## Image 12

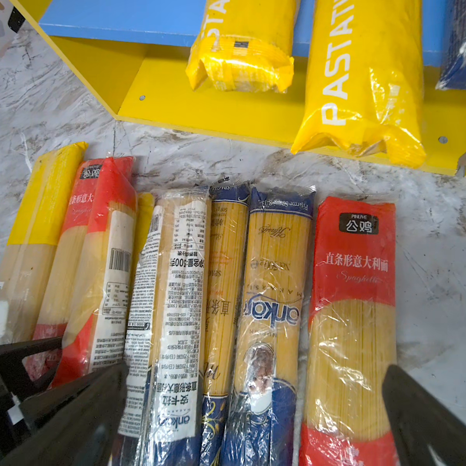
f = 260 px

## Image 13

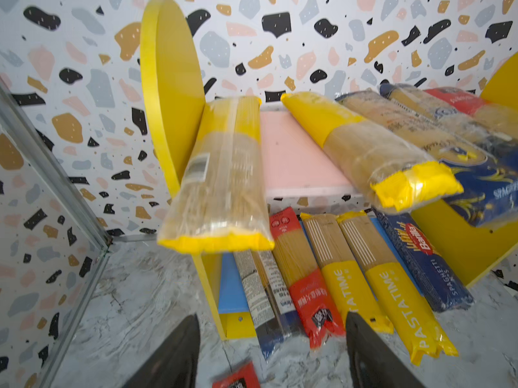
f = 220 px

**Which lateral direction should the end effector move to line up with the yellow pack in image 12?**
right

